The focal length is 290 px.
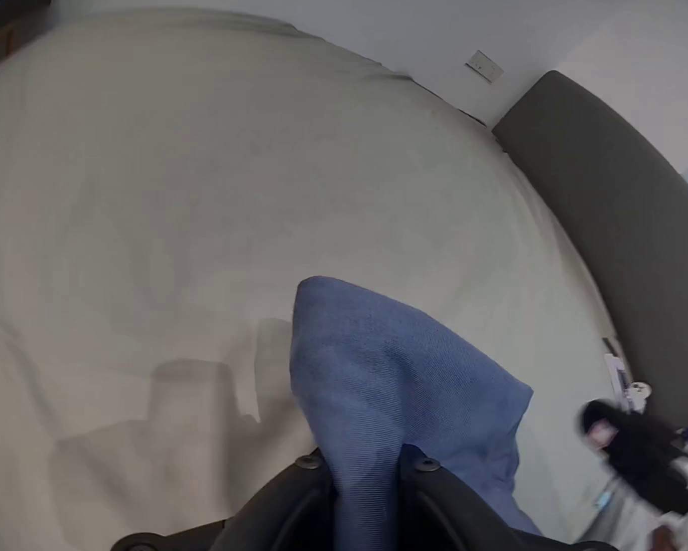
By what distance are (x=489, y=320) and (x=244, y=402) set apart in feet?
0.94

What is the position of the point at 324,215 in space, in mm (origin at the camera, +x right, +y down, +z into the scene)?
(-20, -61, 287)

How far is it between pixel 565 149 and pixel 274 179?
3.783ft

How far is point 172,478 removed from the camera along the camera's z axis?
115mm

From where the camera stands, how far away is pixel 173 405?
140 millimetres

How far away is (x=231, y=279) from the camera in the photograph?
0.670 feet

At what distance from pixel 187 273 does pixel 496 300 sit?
1.160 ft

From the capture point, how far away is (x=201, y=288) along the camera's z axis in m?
0.19

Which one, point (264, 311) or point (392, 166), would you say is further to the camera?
point (392, 166)

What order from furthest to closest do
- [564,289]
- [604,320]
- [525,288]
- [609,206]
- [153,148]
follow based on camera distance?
[609,206], [604,320], [564,289], [525,288], [153,148]

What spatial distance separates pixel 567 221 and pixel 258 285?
1074 mm

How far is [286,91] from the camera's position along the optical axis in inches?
17.15

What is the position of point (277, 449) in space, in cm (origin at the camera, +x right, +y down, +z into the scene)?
(-4.3, 10.4, 15.0)

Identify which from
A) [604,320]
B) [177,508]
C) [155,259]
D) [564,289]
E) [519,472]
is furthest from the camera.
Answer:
[604,320]

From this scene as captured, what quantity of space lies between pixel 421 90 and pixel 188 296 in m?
1.20

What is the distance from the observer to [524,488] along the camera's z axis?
19.6cm

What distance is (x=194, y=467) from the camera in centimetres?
12.4

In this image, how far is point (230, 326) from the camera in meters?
0.18

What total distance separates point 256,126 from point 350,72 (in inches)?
21.44

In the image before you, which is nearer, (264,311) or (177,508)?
(177,508)

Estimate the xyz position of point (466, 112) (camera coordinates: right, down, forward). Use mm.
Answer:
(574, -832, 1200)

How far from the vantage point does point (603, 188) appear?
68.4cm

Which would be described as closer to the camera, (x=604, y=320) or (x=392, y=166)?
(x=392, y=166)
